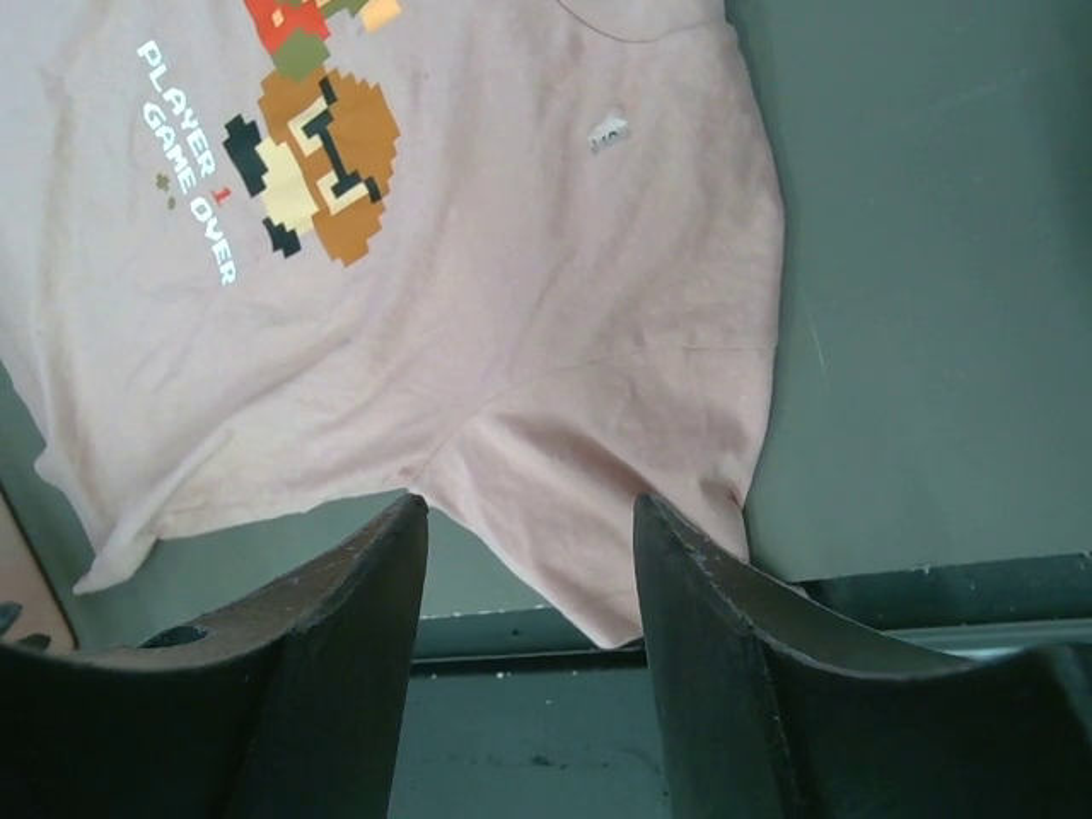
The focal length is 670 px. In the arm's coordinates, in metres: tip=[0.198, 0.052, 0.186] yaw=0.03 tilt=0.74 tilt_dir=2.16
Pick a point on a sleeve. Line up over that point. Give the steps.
Sleeve: pixel (543, 473)
Spot straight below the gripper: (699, 373)
Error right in the picture ≈ -0.076 m
Error up in the picture ≈ -0.060 m
Picture right, in the arm's axes = (cos(yaw), sin(yaw)) = (cos(0.03), sin(0.03)) = (1.000, 0.030)
Picture up, in the arm's axes = (-sin(yaw), cos(yaw)) = (-0.030, 1.000)
Move = error right · picture right + error up · picture up = -0.076 · (1.000, 0.030) + (-0.060) · (-0.030, 1.000) = (-0.074, -0.062) m
New position = tip + move = (0.198, 0.052) + (-0.074, -0.062) = (0.124, -0.010) m
Length of the move = √((-0.074)² + (-0.062)²) = 0.097 m
Already lined up (within 0.02 m)? 0.097 ≥ 0.02, so no
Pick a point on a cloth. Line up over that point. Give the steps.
Cloth: pixel (335, 248)
Spot straight below the gripper: (699, 373)
Error right in the picture ≈ -0.207 m
Error up in the picture ≈ 0.050 m
Picture right, in the arm's axes = (cos(yaw), sin(yaw)) = (cos(0.03), sin(0.03)) = (1.000, 0.030)
Picture up, in the arm's axes = (-sin(yaw), cos(yaw)) = (-0.030, 1.000)
Move = error right · picture right + error up · picture up = -0.207 · (1.000, 0.030) + 0.050 · (-0.030, 1.000) = (-0.208, 0.044) m
New position = tip + move = (0.198, 0.052) + (-0.208, 0.044) = (-0.010, 0.096) m
Length of the move = √((-0.208)² + 0.044²) = 0.213 m
Already lined up (within 0.02 m)? 0.213 ≥ 0.02, so no
